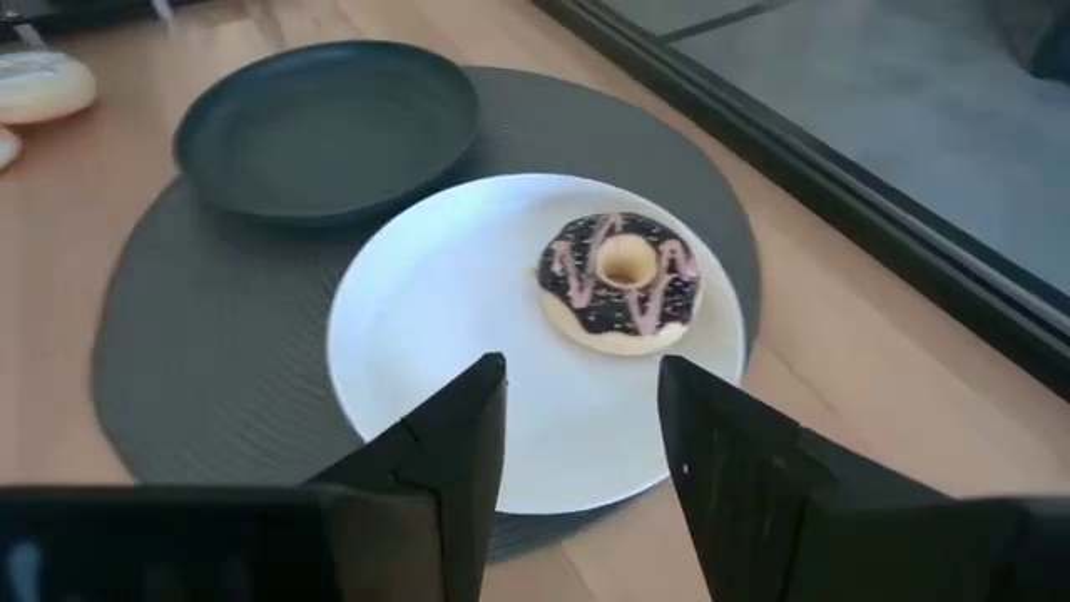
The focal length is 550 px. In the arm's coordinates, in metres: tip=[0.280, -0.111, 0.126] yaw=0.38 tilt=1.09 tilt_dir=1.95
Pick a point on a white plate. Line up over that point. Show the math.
White plate: pixel (433, 335)
Going straight down, the gripper lands at: (566, 580)
Gap right in the picture ~ -0.061 m
Gap up in the picture ~ 0.107 m
Picture right, in the arm's axes = (cos(yaw), sin(yaw)) = (cos(0.38), sin(0.38)) = (0.929, 0.371)
Picture up, in the arm's axes = (-sin(yaw), cos(yaw)) = (-0.371, 0.929)
Move = gap right * picture right + gap up * picture up = -0.061 * (0.929, 0.371) + 0.107 * (-0.371, 0.929) = (-0.096, 0.077) m
Goal = tip + move = (0.280, -0.111) + (-0.096, 0.077) = (0.184, -0.034) m
Length of the move = sqrt((-0.096)**2 + 0.077**2) = 0.123 m
Lined up before the move (within 0.02 m)? 0.123 >= 0.02, so no
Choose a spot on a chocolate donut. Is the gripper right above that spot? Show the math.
Chocolate donut: pixel (619, 280)
Going straight down, the gripper lands at: (566, 580)
Gap right in the picture ~ 0.030 m
Gap up in the picture ~ 0.128 m
Picture right, in the arm's axes = (cos(yaw), sin(yaw)) = (cos(0.38), sin(0.38)) = (0.929, 0.371)
Picture up, in the arm's axes = (-sin(yaw), cos(yaw)) = (-0.371, 0.929)
Move = gap right * picture right + gap up * picture up = 0.030 * (0.929, 0.371) + 0.128 * (-0.371, 0.929) = (-0.020, 0.130) m
Goal = tip + move = (0.280, -0.111) + (-0.020, 0.130) = (0.260, 0.019) m
Length of the move = sqrt((-0.020)**2 + 0.130**2) = 0.132 m
Lined up (within 0.02 m)? 0.132 >= 0.02, so no
